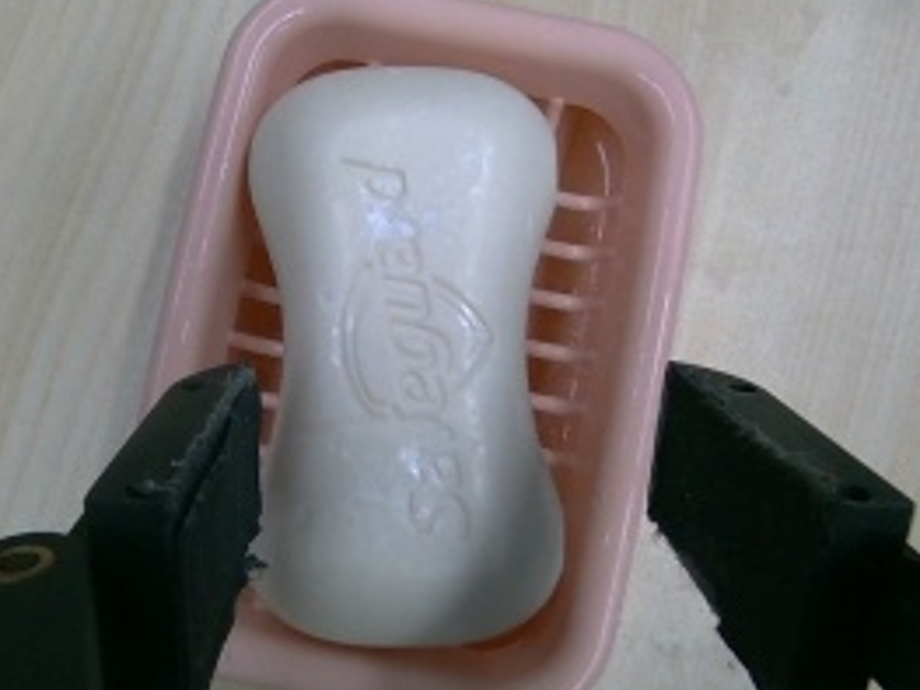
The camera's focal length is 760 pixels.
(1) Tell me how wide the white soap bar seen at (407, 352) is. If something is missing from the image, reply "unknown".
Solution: 37 mm
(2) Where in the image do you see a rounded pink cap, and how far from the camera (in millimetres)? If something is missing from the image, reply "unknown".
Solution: unknown
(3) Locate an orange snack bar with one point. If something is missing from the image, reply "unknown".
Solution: unknown
